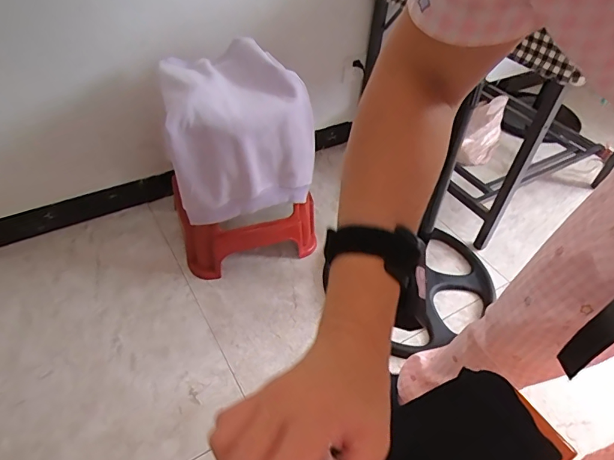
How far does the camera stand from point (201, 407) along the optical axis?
36.41 inches

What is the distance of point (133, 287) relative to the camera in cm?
116.0

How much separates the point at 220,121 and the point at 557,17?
31.51 inches

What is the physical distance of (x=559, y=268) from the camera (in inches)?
20.79

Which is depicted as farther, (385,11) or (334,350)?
(385,11)

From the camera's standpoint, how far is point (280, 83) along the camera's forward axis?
1014 millimetres

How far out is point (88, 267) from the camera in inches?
48.53

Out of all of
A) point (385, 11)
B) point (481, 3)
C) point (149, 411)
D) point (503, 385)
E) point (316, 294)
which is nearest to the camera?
point (481, 3)

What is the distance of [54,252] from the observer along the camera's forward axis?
130.6cm

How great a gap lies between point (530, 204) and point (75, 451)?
1563mm

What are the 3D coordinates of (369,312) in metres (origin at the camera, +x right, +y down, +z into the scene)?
(0.040, 0.053, 0.276)

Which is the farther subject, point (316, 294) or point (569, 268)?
point (316, 294)

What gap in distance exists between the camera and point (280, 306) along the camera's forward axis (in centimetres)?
113.8

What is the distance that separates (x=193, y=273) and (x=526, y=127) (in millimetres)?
973

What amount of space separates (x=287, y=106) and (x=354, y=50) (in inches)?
23.16

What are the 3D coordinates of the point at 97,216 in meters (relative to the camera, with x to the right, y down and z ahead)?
(-0.687, -0.044, 1.405)

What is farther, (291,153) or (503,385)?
(291,153)

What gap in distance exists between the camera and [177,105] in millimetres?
966

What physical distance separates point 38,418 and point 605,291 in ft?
3.547

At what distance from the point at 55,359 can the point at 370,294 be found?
1.026m

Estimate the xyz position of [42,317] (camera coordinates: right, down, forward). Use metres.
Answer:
(-0.696, 0.230, 1.130)

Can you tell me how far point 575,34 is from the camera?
237mm

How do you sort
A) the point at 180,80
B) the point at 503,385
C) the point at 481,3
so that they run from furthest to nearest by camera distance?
the point at 180,80 > the point at 503,385 > the point at 481,3
